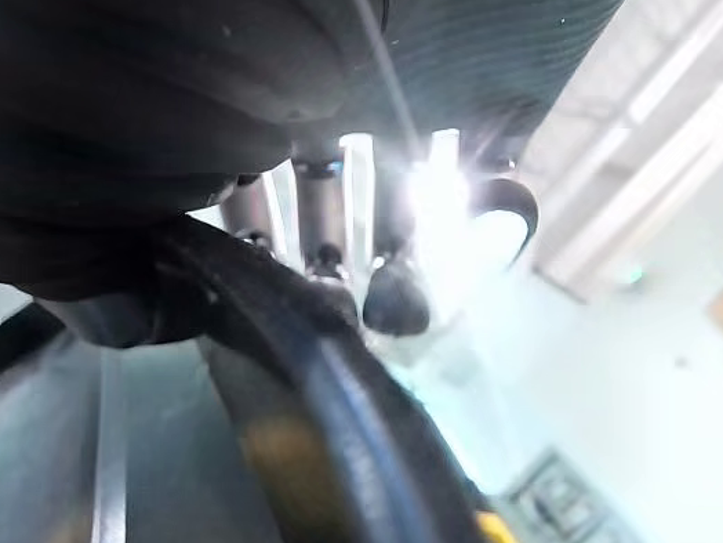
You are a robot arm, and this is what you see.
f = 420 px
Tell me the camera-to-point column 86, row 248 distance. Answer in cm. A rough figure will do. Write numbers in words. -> six centimetres
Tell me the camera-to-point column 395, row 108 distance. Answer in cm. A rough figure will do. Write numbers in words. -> nine centimetres
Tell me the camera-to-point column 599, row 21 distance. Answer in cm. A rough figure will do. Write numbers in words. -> nine centimetres
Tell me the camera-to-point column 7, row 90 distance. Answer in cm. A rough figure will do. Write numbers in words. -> four centimetres
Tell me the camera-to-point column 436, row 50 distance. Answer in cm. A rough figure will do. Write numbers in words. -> eight centimetres
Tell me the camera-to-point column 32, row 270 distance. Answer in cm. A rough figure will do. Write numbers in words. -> six centimetres
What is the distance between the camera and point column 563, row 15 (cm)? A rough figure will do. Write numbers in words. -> eight centimetres
